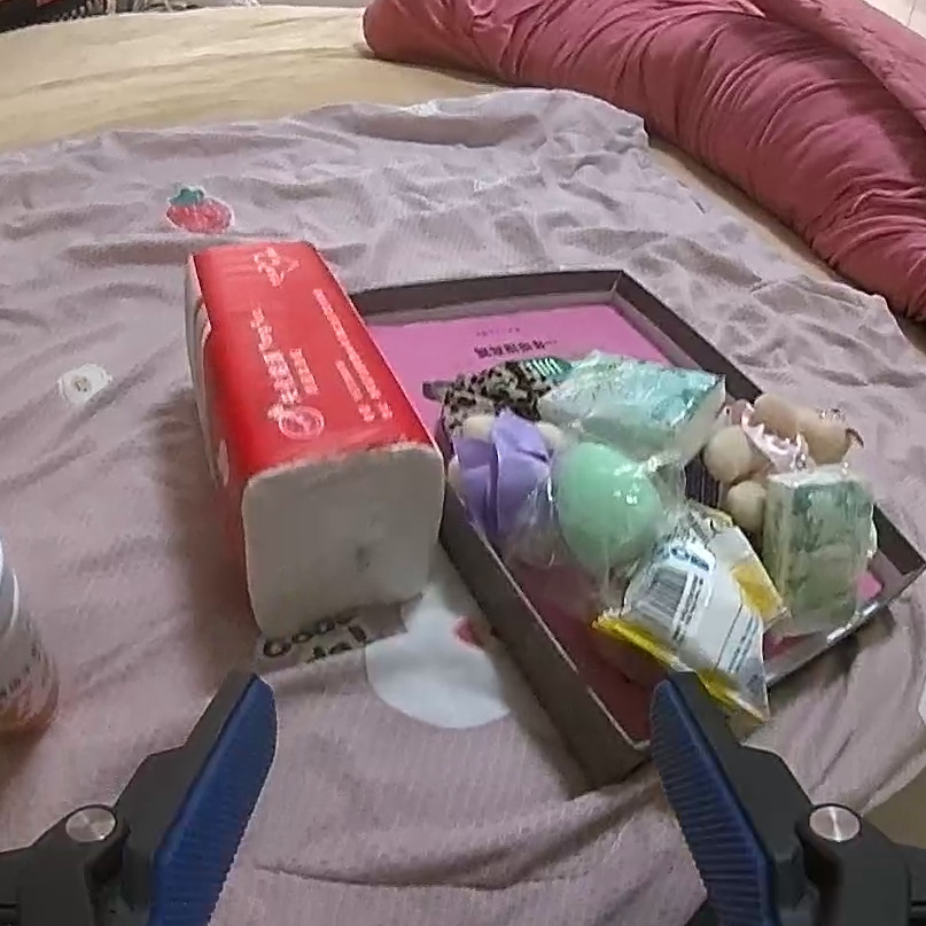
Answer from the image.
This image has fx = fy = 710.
Query: Which edge should a side-to-side scan start from, left or right, if the red tissue pack is meant to come ahead of the yellow-white packet located at [702, 609]?
Result: Left.
Query: Suppose the picture is reflected across a vertical line. Would the purple scrunchie then sit to the right or left of the red tissue pack?
Result: Left.
Query: With y measured downward from the top of the image, whose center has the higher y number, the red tissue pack or the yellow-white packet located at [702, 609]?
Result: The yellow-white packet.
